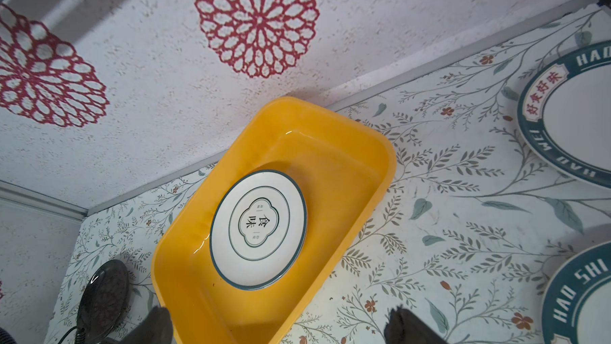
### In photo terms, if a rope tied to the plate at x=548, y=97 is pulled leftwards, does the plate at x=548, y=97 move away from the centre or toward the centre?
toward the centre

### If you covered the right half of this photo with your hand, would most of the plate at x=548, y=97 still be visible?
no

